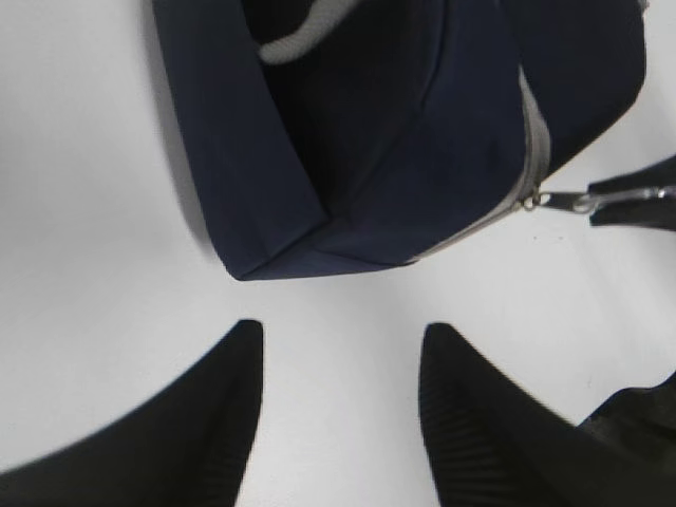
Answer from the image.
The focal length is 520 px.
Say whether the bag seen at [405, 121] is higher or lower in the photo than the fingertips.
higher
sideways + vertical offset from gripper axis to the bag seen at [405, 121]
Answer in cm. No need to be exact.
2 cm to the right, 4 cm up
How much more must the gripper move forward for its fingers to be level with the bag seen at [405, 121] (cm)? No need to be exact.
9 cm
